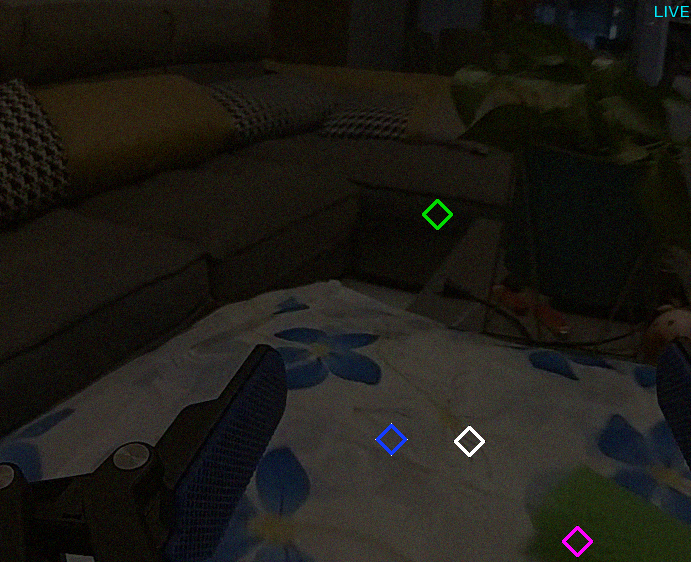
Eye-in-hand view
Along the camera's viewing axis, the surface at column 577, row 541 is 198 mm out.
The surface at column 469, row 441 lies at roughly 297 mm from the camera.
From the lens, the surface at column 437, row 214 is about 1455 mm away.
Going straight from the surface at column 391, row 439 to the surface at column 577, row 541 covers 121 mm.
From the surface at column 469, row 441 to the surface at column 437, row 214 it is 1206 mm.
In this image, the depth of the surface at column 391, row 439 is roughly 290 mm.
